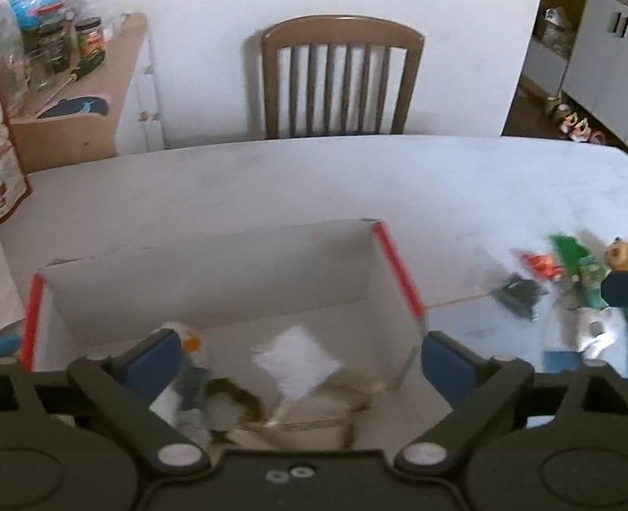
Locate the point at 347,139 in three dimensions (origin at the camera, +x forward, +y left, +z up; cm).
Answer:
(59.1, -4.9, 16.9)

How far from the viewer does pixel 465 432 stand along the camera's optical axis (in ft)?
0.221

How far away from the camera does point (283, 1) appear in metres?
0.975

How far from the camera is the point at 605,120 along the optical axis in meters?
2.013

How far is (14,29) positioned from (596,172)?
3.597 ft

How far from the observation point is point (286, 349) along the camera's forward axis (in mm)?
297

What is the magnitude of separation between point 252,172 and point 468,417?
489 millimetres

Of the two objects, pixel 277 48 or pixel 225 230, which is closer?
pixel 225 230

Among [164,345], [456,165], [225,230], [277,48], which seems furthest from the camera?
[277,48]

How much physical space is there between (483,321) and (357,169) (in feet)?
0.860

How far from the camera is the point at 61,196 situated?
1.571ft

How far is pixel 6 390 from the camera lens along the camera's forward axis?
0.242ft

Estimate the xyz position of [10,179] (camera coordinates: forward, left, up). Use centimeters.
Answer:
(43.0, 39.5, 9.4)

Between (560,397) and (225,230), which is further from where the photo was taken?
(225,230)

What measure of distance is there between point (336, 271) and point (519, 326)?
0.208 m

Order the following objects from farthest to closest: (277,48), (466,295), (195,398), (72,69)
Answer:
(277,48) → (72,69) → (466,295) → (195,398)

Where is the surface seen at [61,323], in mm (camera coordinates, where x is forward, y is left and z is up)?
(292, 206, -58)

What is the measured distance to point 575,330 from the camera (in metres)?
0.392

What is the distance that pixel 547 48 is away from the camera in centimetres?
232.1

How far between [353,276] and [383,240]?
0.200 feet

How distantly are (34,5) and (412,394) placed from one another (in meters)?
1.048

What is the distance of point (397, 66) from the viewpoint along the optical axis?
1095mm
